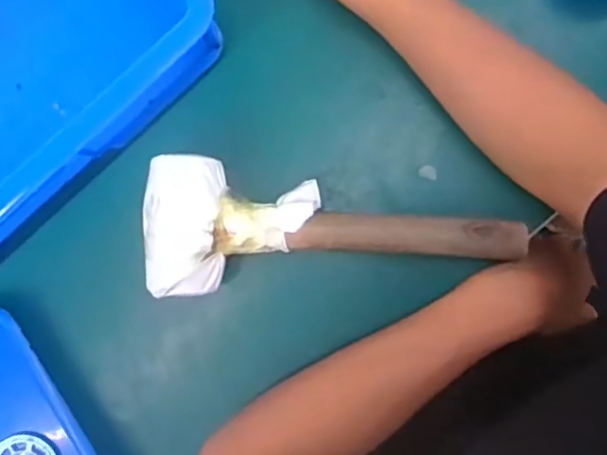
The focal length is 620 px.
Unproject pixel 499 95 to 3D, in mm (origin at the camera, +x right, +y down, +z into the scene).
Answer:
(129, -87, 409)

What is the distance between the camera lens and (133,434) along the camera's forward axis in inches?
19.88

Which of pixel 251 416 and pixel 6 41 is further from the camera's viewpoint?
pixel 6 41

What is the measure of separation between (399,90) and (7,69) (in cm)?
32.2

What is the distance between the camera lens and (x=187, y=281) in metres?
0.448

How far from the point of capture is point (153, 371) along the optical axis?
0.504 meters

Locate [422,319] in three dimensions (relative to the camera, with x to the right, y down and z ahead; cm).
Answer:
(9.3, 7.2, 48.3)

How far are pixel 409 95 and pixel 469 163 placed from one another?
0.071 meters

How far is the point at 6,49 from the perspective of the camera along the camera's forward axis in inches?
20.06

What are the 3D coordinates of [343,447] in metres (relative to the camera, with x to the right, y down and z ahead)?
(0.028, 0.153, 0.430)

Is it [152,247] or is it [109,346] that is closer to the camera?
[152,247]

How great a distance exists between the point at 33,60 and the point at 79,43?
1.71 inches

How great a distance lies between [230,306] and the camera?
50.5 centimetres

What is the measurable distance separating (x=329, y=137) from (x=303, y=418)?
0.710 ft

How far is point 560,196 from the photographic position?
1.432ft

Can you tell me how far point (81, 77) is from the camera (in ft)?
1.639

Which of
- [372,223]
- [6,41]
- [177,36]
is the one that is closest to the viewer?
[177,36]

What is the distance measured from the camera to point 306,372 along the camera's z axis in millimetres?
486

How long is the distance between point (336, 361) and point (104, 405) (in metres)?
0.197

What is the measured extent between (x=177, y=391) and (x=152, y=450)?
5.1 cm

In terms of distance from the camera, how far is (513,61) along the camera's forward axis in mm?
399

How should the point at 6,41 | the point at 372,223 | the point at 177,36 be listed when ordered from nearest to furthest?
1. the point at 177,36
2. the point at 372,223
3. the point at 6,41
